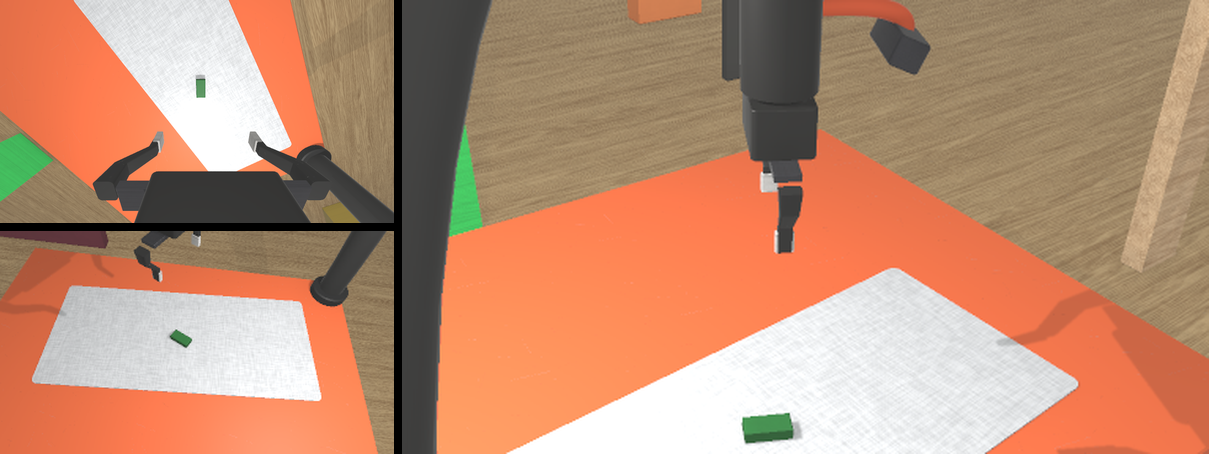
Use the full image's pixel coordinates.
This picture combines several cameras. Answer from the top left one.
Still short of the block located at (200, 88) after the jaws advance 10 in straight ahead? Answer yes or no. No
